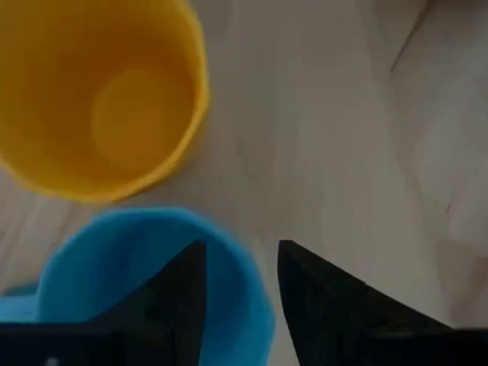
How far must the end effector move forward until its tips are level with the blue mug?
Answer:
roughly 0.011 m
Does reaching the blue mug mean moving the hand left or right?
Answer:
left
